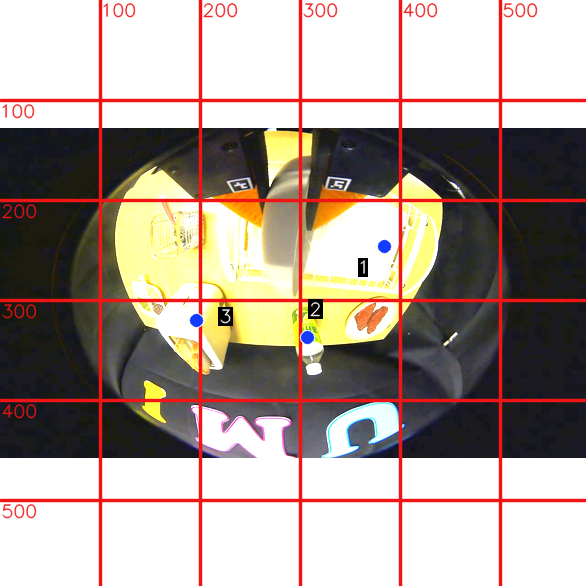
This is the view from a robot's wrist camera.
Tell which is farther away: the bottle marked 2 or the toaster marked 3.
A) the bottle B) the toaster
A
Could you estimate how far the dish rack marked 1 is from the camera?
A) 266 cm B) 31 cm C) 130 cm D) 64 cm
B
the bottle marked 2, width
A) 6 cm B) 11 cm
A
